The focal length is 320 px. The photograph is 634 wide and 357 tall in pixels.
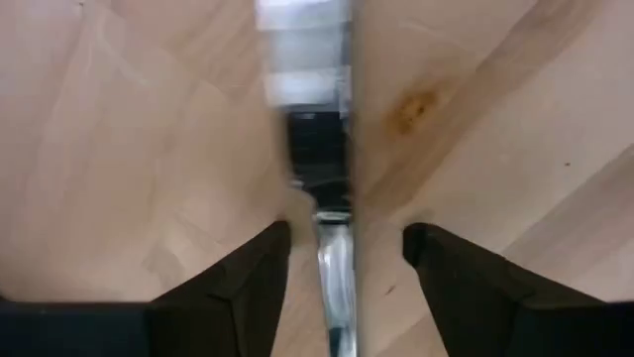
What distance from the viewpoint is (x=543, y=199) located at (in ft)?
0.283

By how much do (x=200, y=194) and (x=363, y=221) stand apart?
51 mm

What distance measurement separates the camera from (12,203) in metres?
0.111

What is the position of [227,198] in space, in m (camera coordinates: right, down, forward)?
(-0.028, 0.005, 0.099)

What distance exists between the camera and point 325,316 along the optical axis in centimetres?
11.0

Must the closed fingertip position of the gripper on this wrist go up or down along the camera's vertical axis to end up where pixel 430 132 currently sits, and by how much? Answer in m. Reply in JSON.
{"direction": "up", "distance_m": 0.032}

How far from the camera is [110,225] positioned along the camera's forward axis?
0.109m

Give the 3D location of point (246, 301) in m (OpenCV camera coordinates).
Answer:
(-0.016, 0.026, 0.070)

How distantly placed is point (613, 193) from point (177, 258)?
13.1 centimetres

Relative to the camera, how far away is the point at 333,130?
3.36 inches

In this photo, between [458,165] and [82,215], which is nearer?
[458,165]

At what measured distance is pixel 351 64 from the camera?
7.9 cm

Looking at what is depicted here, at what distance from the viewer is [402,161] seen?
3.43 inches

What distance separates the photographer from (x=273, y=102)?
0.085 metres

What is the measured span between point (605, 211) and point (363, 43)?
0.079 metres

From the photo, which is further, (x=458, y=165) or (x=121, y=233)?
(x=121, y=233)

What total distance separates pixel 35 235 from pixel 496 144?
0.155 meters

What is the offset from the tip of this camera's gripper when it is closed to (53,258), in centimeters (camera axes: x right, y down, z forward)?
(-10.9, 1.0, 0.9)

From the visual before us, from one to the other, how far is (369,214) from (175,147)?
2.38 inches

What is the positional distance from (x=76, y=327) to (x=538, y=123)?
97 millimetres

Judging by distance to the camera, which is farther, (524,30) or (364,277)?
(364,277)

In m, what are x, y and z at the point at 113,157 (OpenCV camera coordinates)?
(-0.064, -0.007, 0.098)

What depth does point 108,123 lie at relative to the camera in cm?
9.4

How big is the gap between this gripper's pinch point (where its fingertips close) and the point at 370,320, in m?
0.030

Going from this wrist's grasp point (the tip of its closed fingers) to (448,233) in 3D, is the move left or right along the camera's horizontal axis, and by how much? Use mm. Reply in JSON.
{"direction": "right", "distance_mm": 27}
